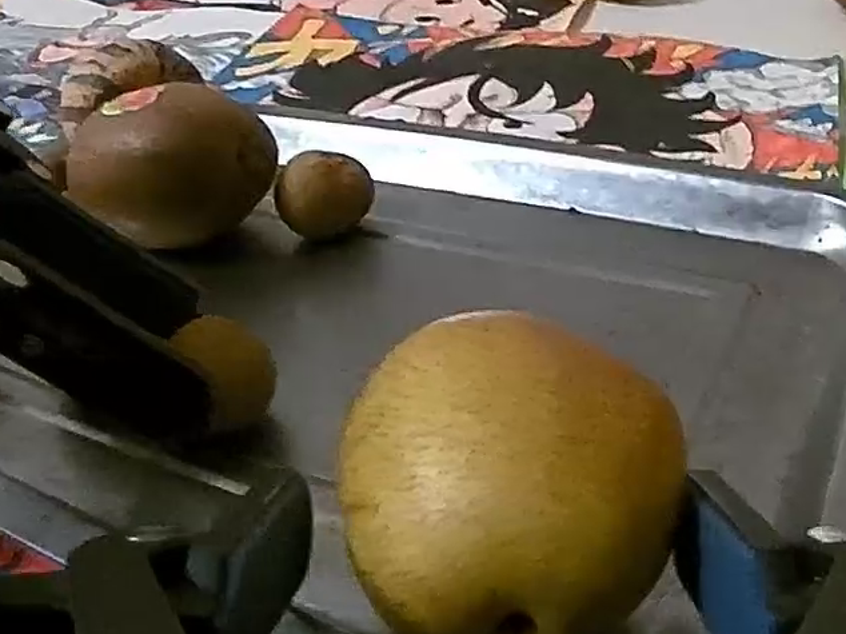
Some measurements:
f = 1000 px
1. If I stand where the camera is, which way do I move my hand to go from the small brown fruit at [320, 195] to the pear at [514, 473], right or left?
Right
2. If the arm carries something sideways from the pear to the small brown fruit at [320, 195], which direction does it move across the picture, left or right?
Left
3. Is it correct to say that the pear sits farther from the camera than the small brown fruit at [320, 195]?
No
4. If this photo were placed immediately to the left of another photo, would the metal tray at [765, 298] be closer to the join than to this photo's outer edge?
Yes
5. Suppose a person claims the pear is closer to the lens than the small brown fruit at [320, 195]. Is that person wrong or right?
Right
